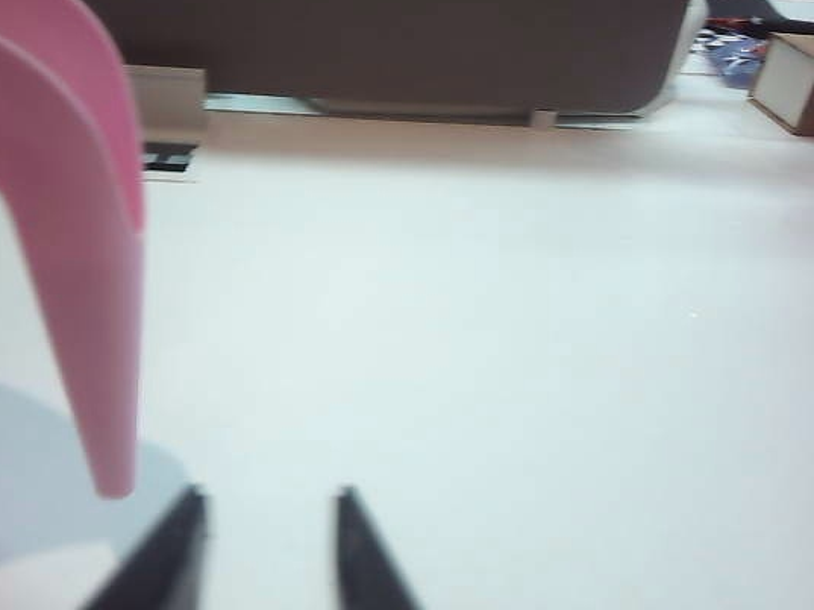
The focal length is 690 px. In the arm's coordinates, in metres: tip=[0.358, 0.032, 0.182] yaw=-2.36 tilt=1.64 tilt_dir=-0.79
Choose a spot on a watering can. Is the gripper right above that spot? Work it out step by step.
Watering can: at (88, 261)
Spot straight below the gripper: below the image
Error right in the image ≈ -0.057 m
Error up in the image ≈ 0.089 m
Image right, in the arm's axes = (cos(yaw), sin(yaw)) = (cos(-2.36), sin(-2.36)) = (-0.710, -0.704)
Image up, in the arm's axes = (-sin(yaw), cos(yaw)) = (0.704, -0.710)
Move = error right × image right + error up × image up = -0.057 × (-0.710, -0.704) + 0.089 × (0.704, -0.710) = (0.103, -0.023) m
New position = tip + move = (0.358, 0.032) + (0.103, -0.023) = (0.461, 0.009) m
Length of the move = √(0.103² + (-0.023)²) = 0.106 m
Lined up (within 0.02 m)? 0.106 ≥ 0.02, so no
